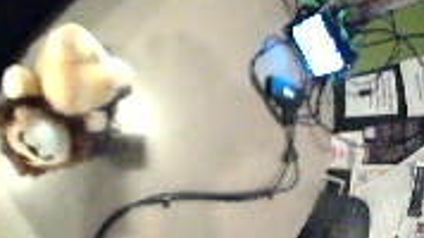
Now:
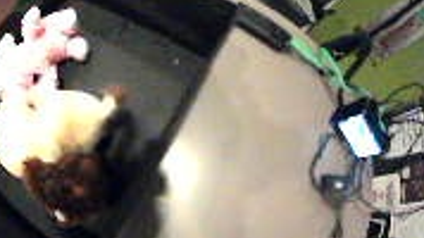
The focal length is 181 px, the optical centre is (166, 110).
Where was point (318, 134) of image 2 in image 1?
[265, 35]
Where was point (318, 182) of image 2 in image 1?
[261, 82]
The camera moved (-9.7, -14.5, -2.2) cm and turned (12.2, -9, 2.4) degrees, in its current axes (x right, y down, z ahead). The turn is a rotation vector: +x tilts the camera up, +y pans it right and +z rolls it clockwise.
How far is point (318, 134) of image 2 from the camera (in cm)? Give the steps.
Match in image 1: (265, 35)
Lens distortion: too large to triangulate
Estimated depth ≈ 30.9 cm
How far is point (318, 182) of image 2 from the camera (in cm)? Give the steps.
Match in image 1: (261, 82)
Lens distortion: too large to triangulate
Estimated depth ≈ 27.5 cm
